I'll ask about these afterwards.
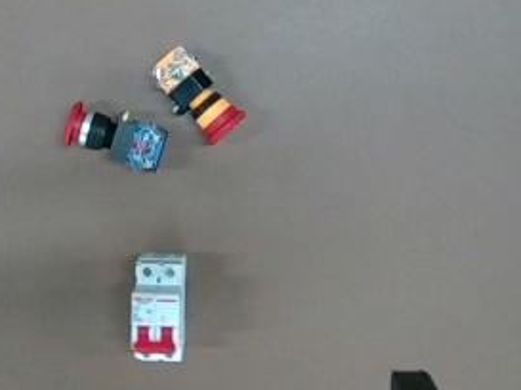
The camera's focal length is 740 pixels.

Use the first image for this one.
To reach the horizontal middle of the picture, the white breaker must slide right.
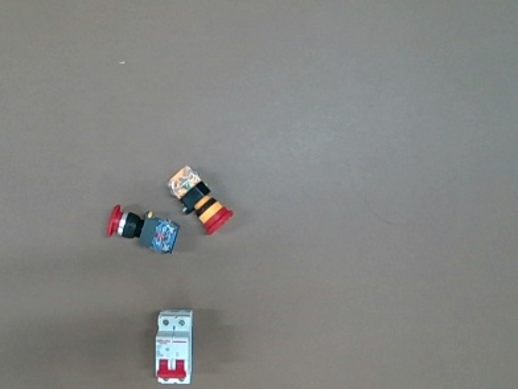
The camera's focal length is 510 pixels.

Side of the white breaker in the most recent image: left.
